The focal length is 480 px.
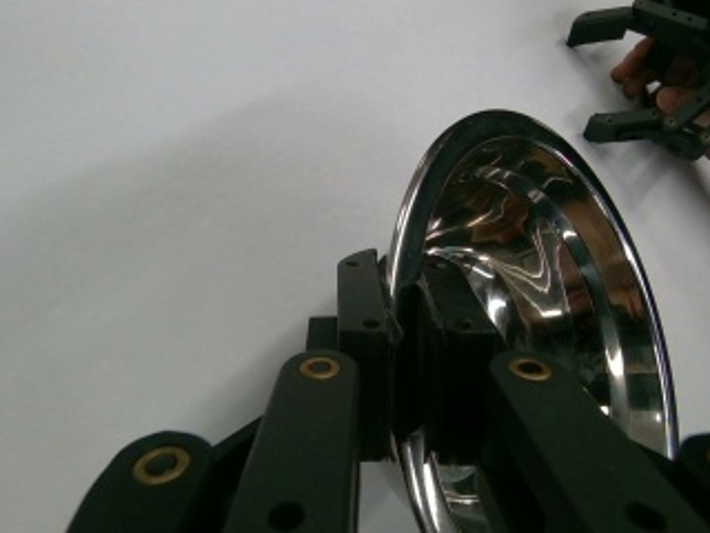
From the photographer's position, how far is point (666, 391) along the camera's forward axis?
0.579 feet

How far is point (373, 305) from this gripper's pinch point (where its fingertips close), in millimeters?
26

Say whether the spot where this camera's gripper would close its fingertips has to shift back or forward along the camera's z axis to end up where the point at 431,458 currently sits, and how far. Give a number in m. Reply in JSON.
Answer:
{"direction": "back", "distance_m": 0.026}

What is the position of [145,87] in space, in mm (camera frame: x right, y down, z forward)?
(-76, -65, 173)

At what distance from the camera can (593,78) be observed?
364mm

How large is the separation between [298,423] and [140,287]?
113mm

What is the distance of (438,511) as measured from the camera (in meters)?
0.084

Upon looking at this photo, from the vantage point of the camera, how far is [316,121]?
0.210 meters

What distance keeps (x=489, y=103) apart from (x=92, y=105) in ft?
0.693

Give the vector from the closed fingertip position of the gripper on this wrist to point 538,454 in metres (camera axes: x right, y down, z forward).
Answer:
(0.012, 0.014, -0.058)

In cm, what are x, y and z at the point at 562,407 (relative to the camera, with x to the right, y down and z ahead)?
(2.7, 1.9, 6.4)

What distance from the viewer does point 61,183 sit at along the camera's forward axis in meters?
0.149

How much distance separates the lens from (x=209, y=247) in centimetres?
16.9

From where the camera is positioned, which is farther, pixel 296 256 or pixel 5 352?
pixel 296 256

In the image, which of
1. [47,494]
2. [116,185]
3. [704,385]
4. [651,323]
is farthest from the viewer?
[704,385]

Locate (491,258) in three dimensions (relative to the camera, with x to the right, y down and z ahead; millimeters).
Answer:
(52, -3, 185)

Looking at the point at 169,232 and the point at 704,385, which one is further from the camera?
the point at 704,385

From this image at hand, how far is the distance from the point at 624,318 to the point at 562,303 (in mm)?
23

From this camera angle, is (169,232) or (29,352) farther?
(169,232)

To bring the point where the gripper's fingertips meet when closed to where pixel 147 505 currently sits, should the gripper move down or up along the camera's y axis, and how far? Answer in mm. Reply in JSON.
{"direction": "down", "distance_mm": 18}

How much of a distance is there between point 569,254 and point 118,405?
16.7 cm

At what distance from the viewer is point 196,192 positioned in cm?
17.3

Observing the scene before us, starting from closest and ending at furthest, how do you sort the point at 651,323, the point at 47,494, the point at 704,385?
the point at 47,494 < the point at 651,323 < the point at 704,385

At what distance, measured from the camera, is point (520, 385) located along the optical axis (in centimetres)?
6.8

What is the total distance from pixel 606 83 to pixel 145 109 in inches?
13.74

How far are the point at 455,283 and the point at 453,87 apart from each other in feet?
0.669

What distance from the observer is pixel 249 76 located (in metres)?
0.198
